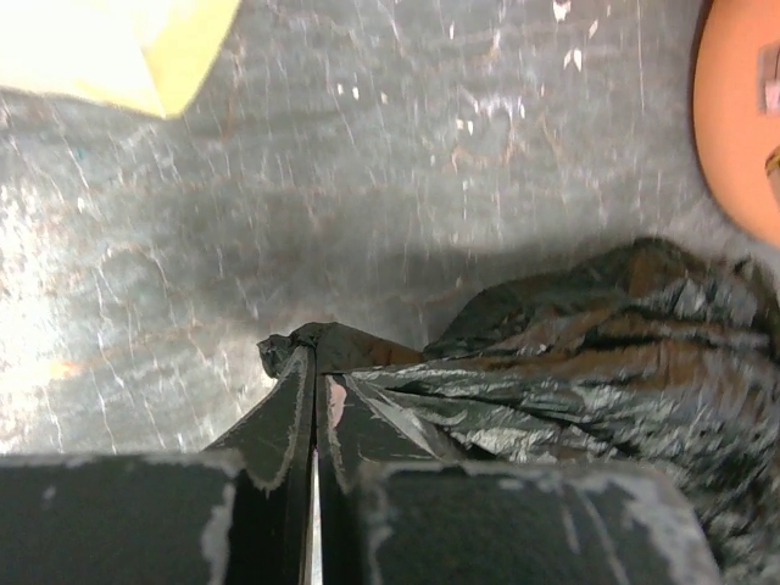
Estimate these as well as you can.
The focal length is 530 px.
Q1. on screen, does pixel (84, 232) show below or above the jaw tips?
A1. Above.

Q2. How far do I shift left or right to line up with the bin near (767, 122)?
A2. Right by 219 mm.

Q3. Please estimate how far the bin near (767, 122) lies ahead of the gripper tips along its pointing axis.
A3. Approx. 144 mm.

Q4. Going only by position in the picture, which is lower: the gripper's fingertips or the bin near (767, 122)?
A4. The gripper's fingertips.

